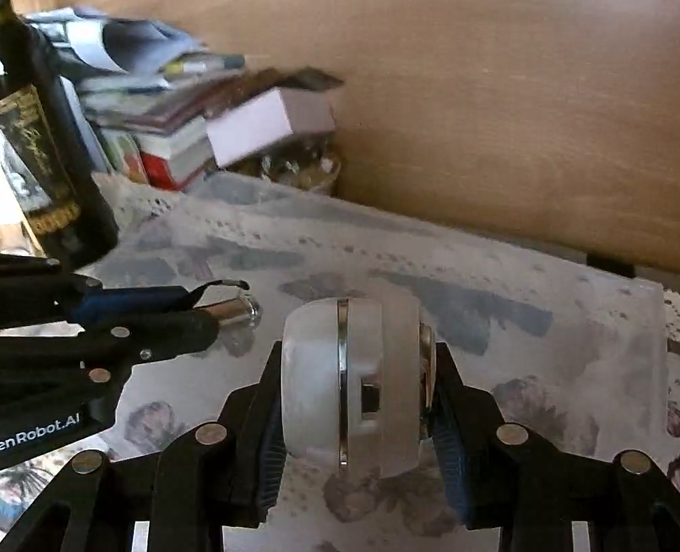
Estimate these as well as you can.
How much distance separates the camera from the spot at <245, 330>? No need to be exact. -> 25 centimeters
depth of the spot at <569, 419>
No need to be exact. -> 18 centimeters
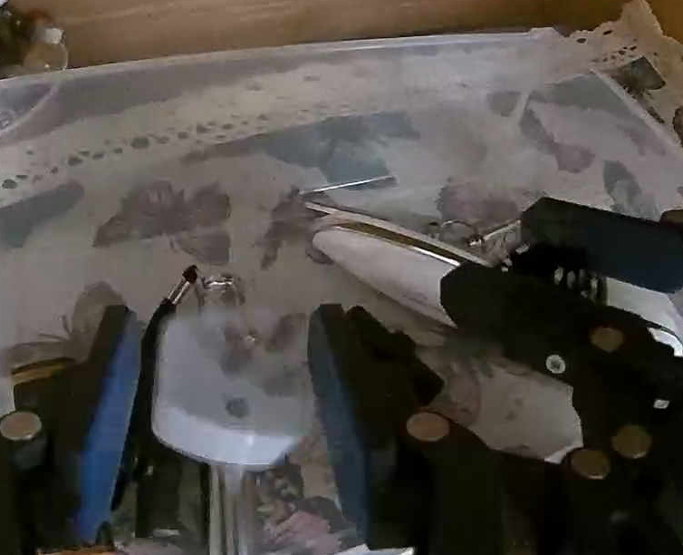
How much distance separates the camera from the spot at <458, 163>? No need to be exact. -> 27 centimeters
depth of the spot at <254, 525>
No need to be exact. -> 15 centimeters
